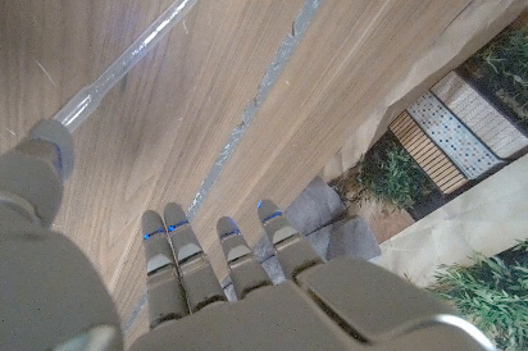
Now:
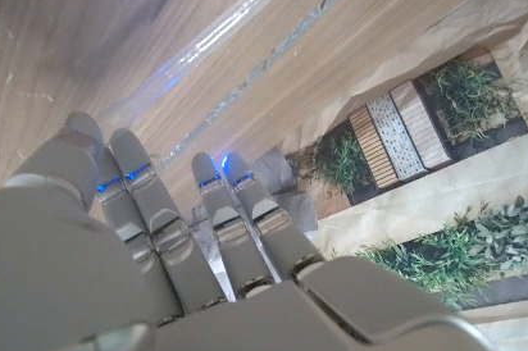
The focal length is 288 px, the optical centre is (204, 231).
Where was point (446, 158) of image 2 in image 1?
[527, 141]
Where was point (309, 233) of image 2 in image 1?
[373, 260]
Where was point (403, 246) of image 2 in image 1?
[498, 258]
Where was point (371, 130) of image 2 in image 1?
[417, 133]
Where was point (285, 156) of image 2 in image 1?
[328, 184]
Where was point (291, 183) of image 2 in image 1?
[341, 210]
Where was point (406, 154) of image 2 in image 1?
[470, 149]
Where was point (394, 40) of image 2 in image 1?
[414, 37]
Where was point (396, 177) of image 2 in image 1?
[464, 177]
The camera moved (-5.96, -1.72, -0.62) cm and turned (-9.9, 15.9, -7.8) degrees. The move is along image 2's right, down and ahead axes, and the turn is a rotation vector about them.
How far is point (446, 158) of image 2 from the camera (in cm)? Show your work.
Match in image 1: (527, 141)
Lens distortion: small, but non-square pixels can throw off triangulation
Estimated depth ≈ 39.0 cm
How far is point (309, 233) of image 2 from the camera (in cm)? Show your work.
Match in image 1: (373, 260)
Lens distortion: small
Without the rotation = (373, 260) rotated by (9.9, -15.9, 7.8) degrees = (276, 225)
Parallax in x = 276 - 309 = -33 px
Pixels from centre = 276 - 204 = 72 px
Depth = (focal length · move right - pixels from centre · move ahead) / parallax = (288 · (-5.96) - 72 · (-0.62)) / (-33) = (-1716.48 - (-44.64)) / (-33) = -1671.84 / (-33) = 50.7 cm
